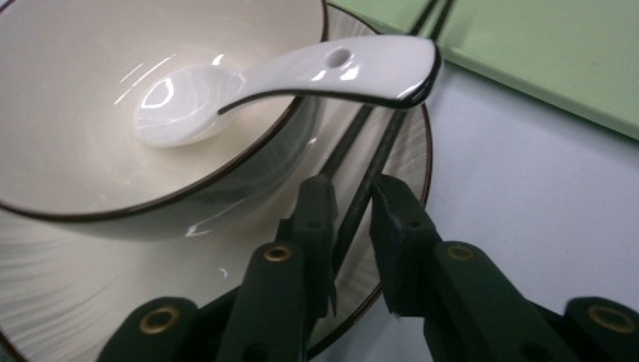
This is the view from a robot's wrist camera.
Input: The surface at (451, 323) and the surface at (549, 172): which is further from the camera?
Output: the surface at (549, 172)
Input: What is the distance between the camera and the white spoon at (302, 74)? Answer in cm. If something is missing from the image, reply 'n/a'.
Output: 7.7 centimeters
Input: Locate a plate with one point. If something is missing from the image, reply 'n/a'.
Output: (68, 278)
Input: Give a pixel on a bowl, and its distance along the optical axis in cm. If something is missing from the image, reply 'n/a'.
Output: (68, 97), 12.5 centimeters
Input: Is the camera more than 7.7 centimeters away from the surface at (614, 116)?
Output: yes
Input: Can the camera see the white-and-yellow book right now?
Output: no
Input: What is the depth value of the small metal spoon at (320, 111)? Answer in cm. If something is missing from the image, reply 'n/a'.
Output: n/a
